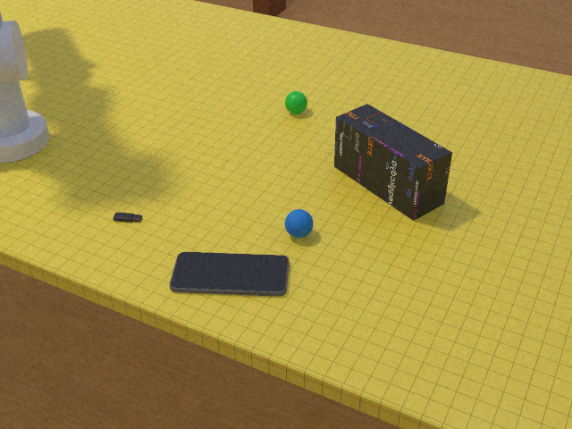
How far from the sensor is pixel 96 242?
1000mm

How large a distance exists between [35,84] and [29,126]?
0.726 feet

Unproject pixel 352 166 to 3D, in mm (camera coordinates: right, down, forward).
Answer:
(101, -73, 1097)

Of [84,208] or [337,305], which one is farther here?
[84,208]

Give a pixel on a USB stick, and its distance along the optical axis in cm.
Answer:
(127,217), 103.1 cm

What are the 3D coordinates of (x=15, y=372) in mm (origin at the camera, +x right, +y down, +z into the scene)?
(-658, 384, 1753)

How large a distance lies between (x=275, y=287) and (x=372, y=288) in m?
0.124

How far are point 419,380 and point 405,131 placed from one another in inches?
15.28

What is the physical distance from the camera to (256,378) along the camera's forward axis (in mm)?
1729

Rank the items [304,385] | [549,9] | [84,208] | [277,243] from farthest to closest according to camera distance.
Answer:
[549,9] > [84,208] > [277,243] > [304,385]

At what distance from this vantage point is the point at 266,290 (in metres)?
0.909

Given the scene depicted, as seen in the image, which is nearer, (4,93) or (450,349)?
(450,349)

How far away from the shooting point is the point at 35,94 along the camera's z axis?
1.335 m

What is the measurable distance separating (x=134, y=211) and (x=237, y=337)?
0.971ft

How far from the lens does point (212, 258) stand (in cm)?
95.8

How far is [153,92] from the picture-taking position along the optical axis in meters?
1.336

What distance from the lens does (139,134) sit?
4.005 ft

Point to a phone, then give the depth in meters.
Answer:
[230,273], 0.935 meters

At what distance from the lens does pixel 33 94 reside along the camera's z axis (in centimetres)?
133.6
